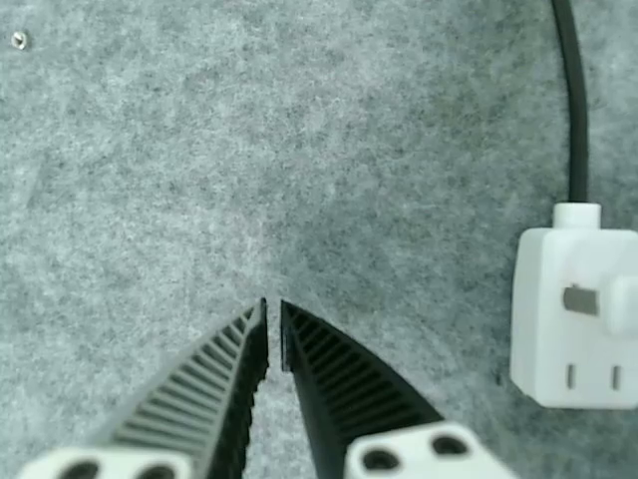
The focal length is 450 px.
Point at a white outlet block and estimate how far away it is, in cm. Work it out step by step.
Pixel: (577, 330)
Edge pixels: (573, 204), (573, 407)
Size in the image = 407 - 204 = 203 px
Actual size ≈ 5.5 cm
Depth = focal length · actual size / size in the image = 450 · 5.5 / 203 = 12.2 cm
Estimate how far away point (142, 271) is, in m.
0.145
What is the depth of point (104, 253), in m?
0.146
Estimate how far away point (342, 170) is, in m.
0.141
